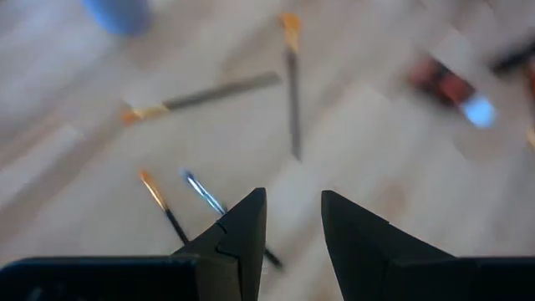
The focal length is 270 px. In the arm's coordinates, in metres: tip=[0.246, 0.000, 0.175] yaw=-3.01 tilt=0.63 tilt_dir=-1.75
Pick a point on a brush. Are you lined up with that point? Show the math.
Brush: pixel (268, 79)
Spot straight below the gripper: (243, 213)
Error right in the image ≈ 0.026 m
Error up in the image ≈ 0.150 m
Image right, in the arm's axes = (cos(yaw), sin(yaw)) = (cos(-3.01), sin(-3.01)) = (-0.991, -0.131)
Image up, in the arm's axes = (-sin(yaw), cos(yaw)) = (0.131, -0.991)
Move = error right × image right + error up × image up = 0.026 × (-0.991, -0.131) + 0.150 × (0.131, -0.991) = (-0.006, -0.152) m
Goal = tip + move = (0.246, 0.000) + (-0.006, -0.152) = (0.240, -0.152) m
Length of the move = √((-0.006)² + (-0.152)²) = 0.152 m
Lined up (within 0.02 m)? 0.152 ≥ 0.02, so no
